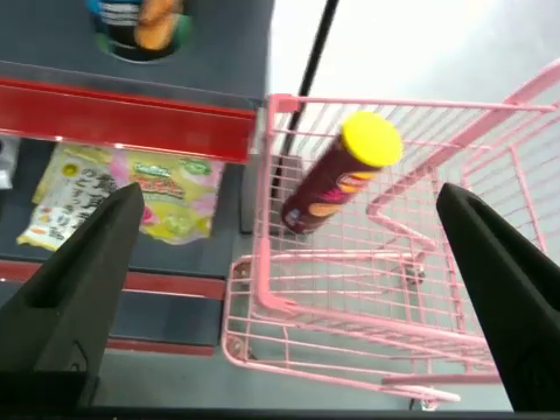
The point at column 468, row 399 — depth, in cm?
111.6 centimeters.
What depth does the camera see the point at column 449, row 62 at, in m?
Estimated at 1.830 meters.
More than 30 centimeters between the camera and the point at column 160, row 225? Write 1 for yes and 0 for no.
1
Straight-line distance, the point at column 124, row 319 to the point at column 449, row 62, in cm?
That's roughly 175.6 centimeters.
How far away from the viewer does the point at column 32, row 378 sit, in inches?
2.4 inches or so.
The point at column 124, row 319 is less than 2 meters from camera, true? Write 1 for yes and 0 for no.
1
